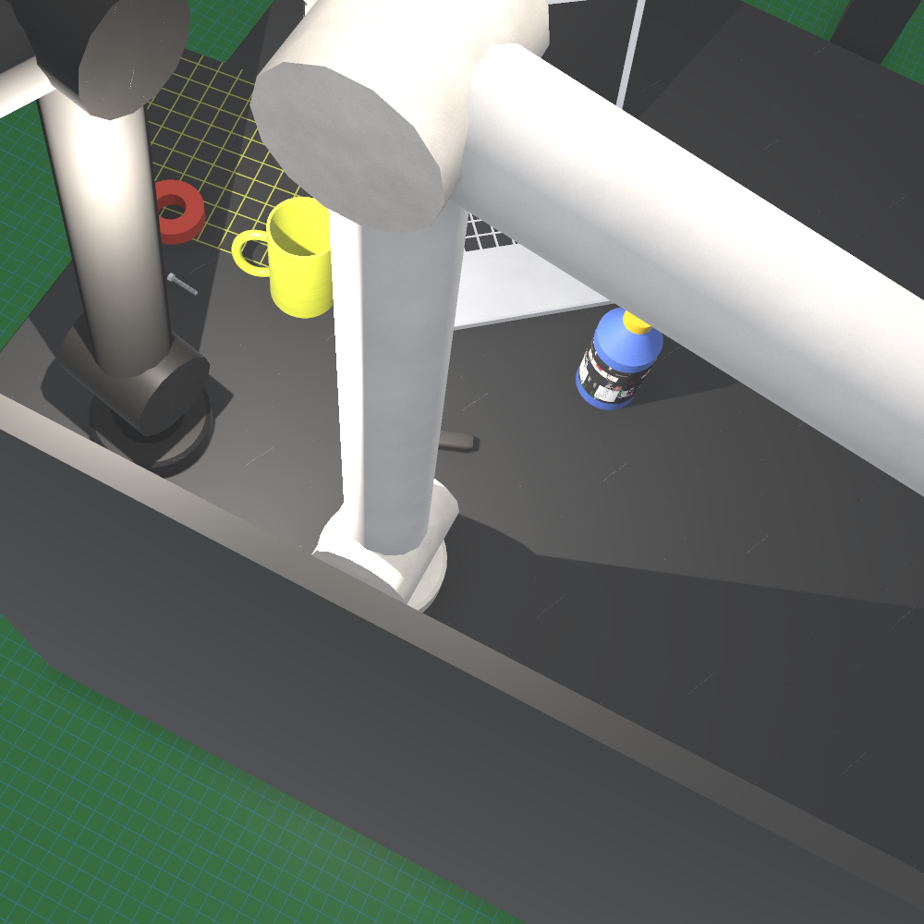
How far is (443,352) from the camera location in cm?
69.3

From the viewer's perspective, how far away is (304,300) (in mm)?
1183

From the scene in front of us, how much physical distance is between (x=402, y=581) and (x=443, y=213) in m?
0.487

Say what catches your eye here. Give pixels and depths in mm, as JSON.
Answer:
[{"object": "bottle", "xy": [617, 359], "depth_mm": 1124}, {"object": "mug", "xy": [290, 273], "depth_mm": 1138}]

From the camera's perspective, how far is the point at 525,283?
125.1 centimetres

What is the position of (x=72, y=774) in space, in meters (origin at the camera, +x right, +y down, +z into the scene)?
(-0.589, 0.473, 1.748)

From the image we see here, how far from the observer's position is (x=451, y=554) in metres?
1.134

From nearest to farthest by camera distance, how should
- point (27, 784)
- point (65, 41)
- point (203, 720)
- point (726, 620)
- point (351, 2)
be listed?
point (351, 2) < point (65, 41) < point (726, 620) < point (203, 720) < point (27, 784)

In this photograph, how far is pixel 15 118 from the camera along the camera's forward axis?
2187 mm

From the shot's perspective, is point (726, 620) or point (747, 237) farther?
point (726, 620)

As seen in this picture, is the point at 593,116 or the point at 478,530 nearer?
the point at 593,116

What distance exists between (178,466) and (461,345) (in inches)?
12.64

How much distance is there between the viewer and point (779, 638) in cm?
114.1

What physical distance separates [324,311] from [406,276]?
64.2 centimetres

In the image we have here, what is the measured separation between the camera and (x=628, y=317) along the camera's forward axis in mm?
1095

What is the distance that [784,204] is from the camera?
4.426ft

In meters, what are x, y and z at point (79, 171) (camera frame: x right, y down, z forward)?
(-0.248, -0.188, 0.747)

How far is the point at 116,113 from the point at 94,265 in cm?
18.1
